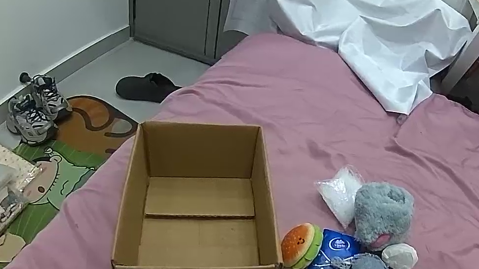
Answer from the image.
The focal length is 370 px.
How much is the width of the blue-grey fuzzy plush near (382, 206)? To fit around the blue-grey fuzzy plush near (382, 206), the fingers should spread 6.9 cm.
Say how far the brown cardboard box near (195, 220) is from the blue-grey fuzzy plush near (382, 206). Taking depth into account, the brown cardboard box near (195, 220) and the blue-grey fuzzy plush near (382, 206) are 22.4 cm apart.
Depth reading at the blue-grey fuzzy plush near (382, 206)? In camera coordinates, the blue-grey fuzzy plush near (382, 206) has a depth of 41.1 cm.
how far away is the brown cardboard box near (195, 220) from the camera in this shot From the look of it, the brown cardboard box near (195, 220) is 44.5 cm from the camera.
